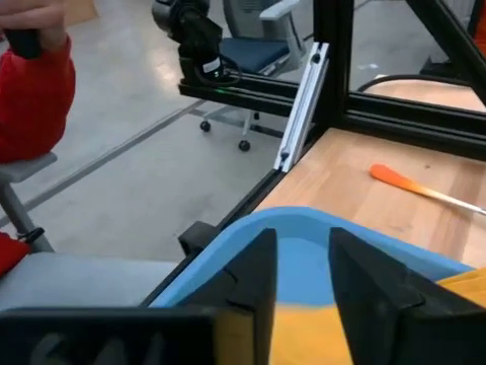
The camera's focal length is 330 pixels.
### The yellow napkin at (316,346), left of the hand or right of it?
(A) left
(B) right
B

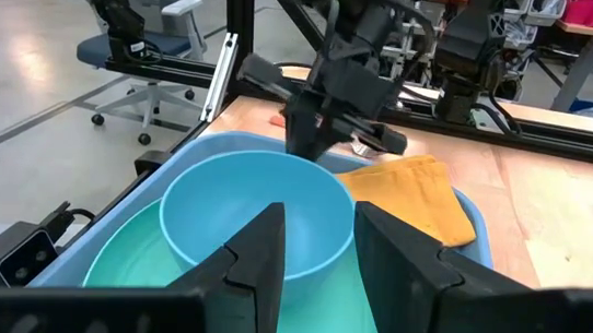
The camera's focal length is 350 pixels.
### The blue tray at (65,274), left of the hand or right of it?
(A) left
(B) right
A

